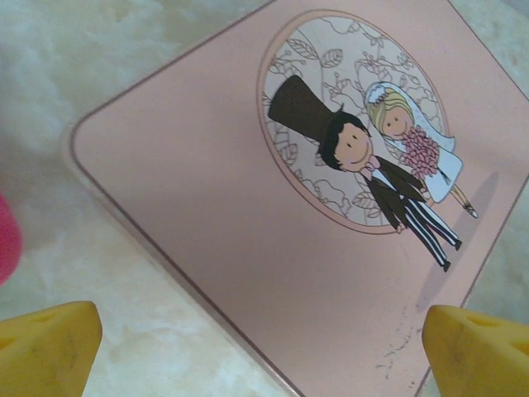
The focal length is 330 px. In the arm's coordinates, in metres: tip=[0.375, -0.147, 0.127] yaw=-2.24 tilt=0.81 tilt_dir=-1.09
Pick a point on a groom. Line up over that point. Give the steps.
Groom: at (342, 136)
Where the gripper would land: (187, 303)
Gap right in the picture ≈ 0.053 m
Gap up in the picture ≈ 0.080 m
Picture right, in the arm's axes = (cos(yaw), sin(yaw)) = (cos(-2.24), sin(-2.24)) = (-0.620, -0.784)
Picture up, in the arm's axes = (-sin(yaw), cos(yaw)) = (0.784, -0.620)
Move = gap right × picture right + gap up × picture up = 0.053 × (-0.620, -0.784) + 0.080 × (0.784, -0.620) = (0.030, -0.091) m
New position = tip + move = (0.375, -0.147) + (0.030, -0.091) = (0.405, -0.238) m
Length of the move = √(0.030² + (-0.091)²) = 0.096 m
Already lined up (within 0.02 m)? 0.096 ≥ 0.02, so no
